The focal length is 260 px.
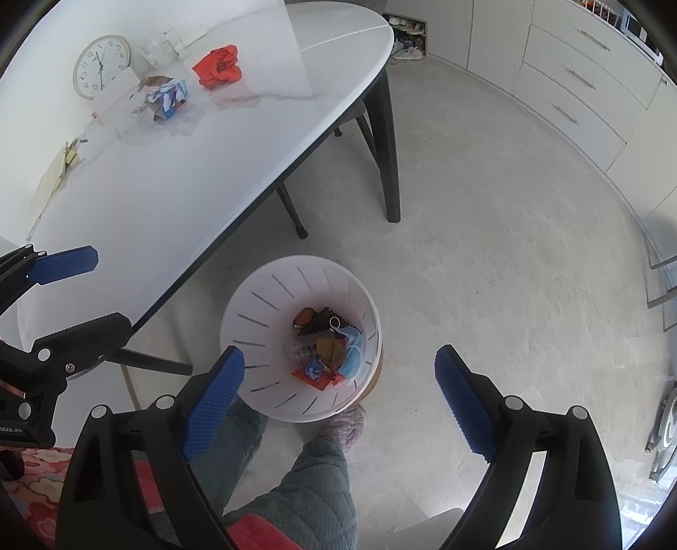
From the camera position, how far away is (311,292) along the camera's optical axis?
506 mm

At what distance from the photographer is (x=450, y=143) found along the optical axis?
108.1 centimetres

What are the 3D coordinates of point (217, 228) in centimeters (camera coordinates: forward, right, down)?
(17.8, -9.0, -3.5)

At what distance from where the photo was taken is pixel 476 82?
1.262 m

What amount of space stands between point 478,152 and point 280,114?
1.186 meters

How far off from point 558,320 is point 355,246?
2.812 ft

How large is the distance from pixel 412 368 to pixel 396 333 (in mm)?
127

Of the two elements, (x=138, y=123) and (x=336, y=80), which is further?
(x=138, y=123)

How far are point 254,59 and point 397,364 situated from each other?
86.7 cm

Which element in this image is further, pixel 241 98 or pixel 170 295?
pixel 241 98

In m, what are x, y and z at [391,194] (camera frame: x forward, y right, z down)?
(0.810, 0.170, -0.259)

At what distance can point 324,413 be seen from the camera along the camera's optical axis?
0.321 metres

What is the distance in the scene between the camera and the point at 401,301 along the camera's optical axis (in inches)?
34.13

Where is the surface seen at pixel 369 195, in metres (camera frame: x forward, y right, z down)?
(1.028, 0.125, -0.322)

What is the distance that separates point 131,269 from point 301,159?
0.179m

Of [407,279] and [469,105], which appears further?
[469,105]

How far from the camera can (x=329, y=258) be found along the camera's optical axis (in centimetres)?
95.9

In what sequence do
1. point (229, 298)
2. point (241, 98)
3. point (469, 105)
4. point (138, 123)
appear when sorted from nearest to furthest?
point (241, 98)
point (138, 123)
point (229, 298)
point (469, 105)

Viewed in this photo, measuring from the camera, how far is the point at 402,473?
2.204 feet

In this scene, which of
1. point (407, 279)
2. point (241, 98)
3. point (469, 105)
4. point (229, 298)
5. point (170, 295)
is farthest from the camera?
point (469, 105)

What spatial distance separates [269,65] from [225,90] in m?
0.070

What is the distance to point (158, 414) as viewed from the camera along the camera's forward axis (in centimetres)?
5.8

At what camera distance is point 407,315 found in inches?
33.36
